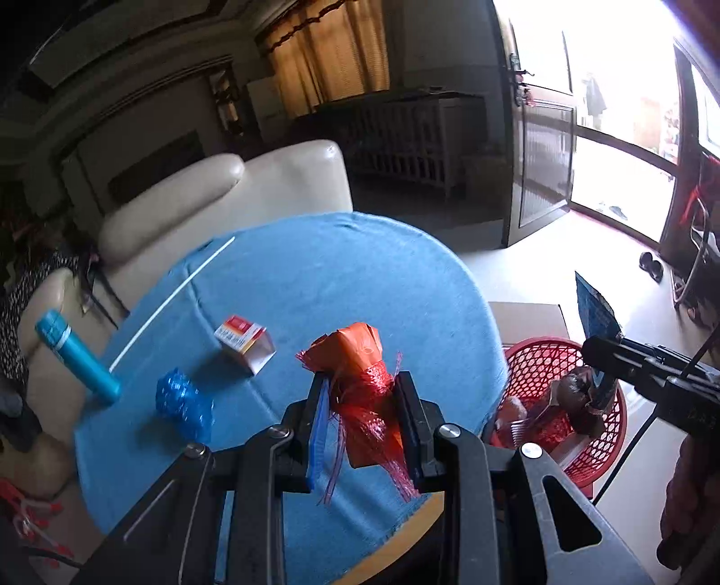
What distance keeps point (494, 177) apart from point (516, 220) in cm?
48.5

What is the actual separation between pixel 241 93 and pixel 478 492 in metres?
5.179

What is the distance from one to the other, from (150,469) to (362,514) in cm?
31.9

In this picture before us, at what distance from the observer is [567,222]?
61.68 inches

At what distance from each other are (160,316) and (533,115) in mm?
1806

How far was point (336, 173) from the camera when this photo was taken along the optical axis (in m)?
0.913

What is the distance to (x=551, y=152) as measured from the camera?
3.952 ft

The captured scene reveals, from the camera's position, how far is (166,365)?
1.395 feet

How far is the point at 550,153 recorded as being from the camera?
3.955ft

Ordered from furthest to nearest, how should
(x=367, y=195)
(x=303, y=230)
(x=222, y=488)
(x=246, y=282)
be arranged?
(x=367, y=195) → (x=303, y=230) → (x=246, y=282) → (x=222, y=488)

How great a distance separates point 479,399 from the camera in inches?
11.37

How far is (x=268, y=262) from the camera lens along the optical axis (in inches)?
23.86

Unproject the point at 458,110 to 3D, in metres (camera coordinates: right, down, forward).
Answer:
(0.697, -1.407, 1.479)

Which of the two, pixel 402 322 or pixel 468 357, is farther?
pixel 402 322

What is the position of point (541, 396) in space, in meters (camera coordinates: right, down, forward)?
(0.314, 0.148, 0.388)

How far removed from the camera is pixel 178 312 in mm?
538

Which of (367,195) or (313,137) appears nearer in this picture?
(367,195)
